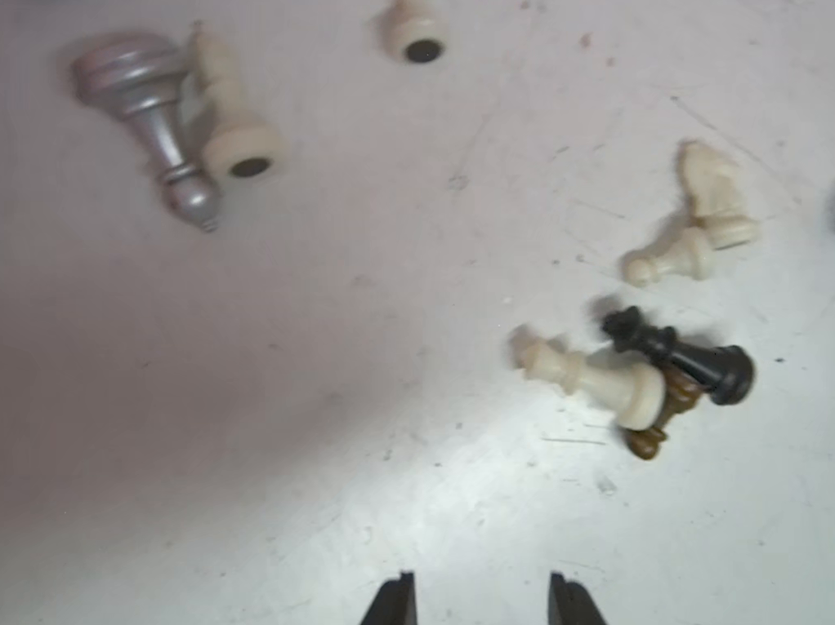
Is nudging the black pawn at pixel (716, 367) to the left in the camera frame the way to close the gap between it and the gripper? yes
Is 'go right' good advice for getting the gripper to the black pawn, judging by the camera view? yes
